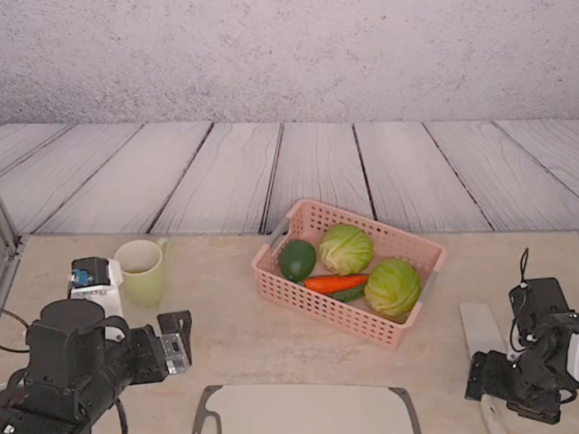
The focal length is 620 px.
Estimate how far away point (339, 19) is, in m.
0.944
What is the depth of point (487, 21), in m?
0.949
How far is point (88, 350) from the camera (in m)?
0.556
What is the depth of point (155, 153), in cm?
111.9
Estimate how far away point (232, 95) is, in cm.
104.0
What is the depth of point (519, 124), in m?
1.083
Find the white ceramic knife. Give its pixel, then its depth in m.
(482, 335), 1.082 m
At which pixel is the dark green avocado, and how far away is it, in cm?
(296, 261), 114.9 cm
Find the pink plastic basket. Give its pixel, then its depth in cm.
(304, 221), 121.6 cm
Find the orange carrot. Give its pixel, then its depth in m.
(322, 285), 1.128 m
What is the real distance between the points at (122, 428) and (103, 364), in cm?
10.3
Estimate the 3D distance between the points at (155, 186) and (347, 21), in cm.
46.6
